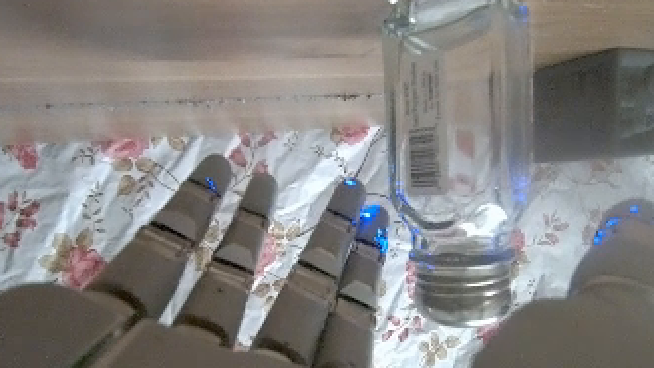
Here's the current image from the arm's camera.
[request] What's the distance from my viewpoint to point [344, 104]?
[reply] It's roughly 37 cm from the lens.
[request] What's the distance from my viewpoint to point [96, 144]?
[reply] It's roughly 54 cm from the lens.
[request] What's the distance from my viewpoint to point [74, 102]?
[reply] It's roughly 28 cm from the lens.
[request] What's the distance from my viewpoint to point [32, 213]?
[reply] It's roughly 52 cm from the lens.
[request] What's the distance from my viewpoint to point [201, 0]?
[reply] It's roughly 14 cm from the lens.
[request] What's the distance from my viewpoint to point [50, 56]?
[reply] It's roughly 18 cm from the lens.
